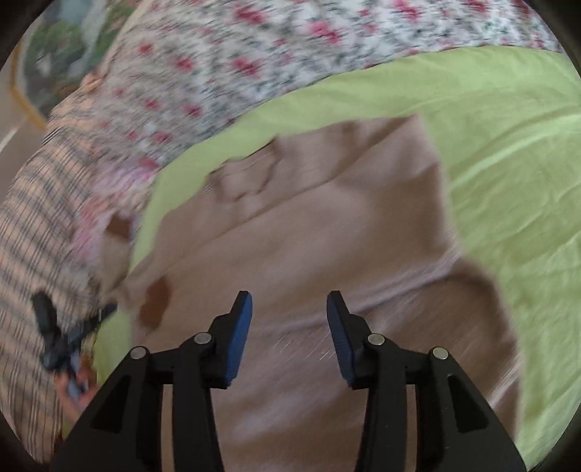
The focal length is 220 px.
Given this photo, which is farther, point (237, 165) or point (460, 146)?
point (237, 165)

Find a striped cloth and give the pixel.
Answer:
[33,225]

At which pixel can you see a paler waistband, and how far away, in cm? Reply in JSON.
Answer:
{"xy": [399, 287], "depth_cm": 14.4}

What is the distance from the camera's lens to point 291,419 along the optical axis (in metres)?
0.136

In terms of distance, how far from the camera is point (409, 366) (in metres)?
0.061

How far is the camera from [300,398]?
145mm

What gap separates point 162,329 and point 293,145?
30.3 centimetres

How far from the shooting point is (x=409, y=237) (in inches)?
6.07

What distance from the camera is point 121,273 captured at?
46.7cm

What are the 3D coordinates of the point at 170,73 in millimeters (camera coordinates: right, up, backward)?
(-217, 307, -285)

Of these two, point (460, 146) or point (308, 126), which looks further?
point (308, 126)

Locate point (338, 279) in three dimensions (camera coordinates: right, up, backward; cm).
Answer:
(4.1, -3.2, -18.3)

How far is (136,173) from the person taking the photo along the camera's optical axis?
51.3 cm

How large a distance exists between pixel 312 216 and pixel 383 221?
7.6cm

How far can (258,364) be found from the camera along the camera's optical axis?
0.580 feet

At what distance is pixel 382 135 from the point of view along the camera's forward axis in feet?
0.682

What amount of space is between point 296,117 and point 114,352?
0.556 metres

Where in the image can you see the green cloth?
[508, 163]

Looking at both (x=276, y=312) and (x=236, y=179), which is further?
(x=236, y=179)

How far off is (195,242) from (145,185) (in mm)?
366
